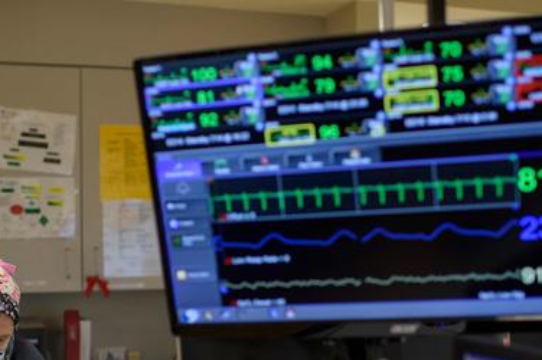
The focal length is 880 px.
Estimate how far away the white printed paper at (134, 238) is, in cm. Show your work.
Endpoints: (130, 199), (130, 278)
Real size ≈ 36.9 cm
Apparent size = 278 − 199 = 79 px
Depth = focal length × real size ÷ apparent size = 880 × 36.9 ÷ 79 = 411.0 cm
